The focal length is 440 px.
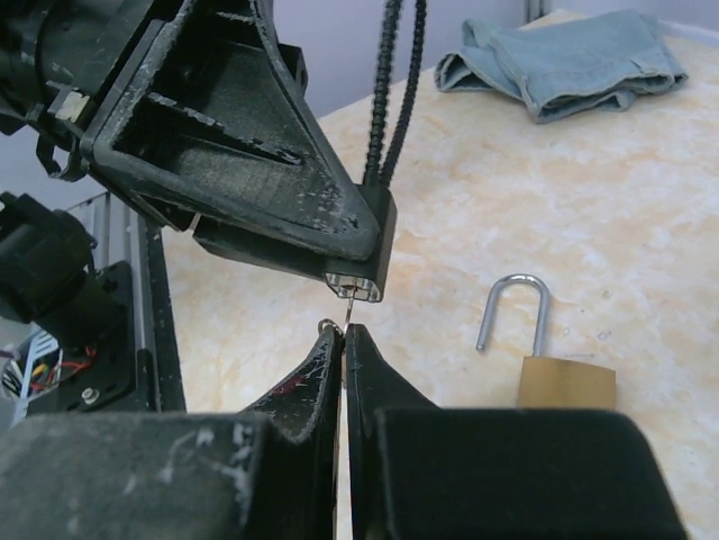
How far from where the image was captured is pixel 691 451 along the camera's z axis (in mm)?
252

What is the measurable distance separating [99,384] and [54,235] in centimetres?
13.7

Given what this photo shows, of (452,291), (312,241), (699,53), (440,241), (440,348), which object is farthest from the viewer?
(699,53)

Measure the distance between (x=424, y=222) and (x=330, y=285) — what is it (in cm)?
31.6

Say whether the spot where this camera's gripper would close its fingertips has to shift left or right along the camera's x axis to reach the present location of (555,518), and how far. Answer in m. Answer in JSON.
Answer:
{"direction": "right", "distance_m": 0.017}

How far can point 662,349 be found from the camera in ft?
0.973

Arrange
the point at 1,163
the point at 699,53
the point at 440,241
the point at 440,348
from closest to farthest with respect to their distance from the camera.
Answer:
the point at 440,348, the point at 440,241, the point at 699,53, the point at 1,163

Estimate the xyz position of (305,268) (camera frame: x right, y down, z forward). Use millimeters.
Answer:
(-20, -2, 166)

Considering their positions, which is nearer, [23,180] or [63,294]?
[63,294]

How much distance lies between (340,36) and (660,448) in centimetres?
64.9

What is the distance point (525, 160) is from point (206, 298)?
14.41 inches

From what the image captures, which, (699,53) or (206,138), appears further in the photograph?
(699,53)

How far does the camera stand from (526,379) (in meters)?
0.293

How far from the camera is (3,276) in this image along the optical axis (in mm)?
332

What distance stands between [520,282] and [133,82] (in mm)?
316

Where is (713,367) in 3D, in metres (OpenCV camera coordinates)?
(0.229, 0.060, 0.280)

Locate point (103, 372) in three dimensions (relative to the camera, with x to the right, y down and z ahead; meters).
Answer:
(-0.235, 0.091, 0.401)

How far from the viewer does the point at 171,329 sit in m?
0.439

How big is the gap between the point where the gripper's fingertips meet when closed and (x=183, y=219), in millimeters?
79

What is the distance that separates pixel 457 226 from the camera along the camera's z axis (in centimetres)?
42.8

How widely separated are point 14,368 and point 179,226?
416 mm

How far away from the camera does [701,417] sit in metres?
0.263

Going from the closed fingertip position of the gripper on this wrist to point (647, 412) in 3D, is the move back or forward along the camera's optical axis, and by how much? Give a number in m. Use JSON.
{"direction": "forward", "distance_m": 0.124}

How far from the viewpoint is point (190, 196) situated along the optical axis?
124 millimetres

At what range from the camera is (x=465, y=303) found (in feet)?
1.196

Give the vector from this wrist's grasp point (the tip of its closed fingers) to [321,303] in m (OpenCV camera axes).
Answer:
(-0.031, 0.007, 0.256)

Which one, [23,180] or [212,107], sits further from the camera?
[23,180]
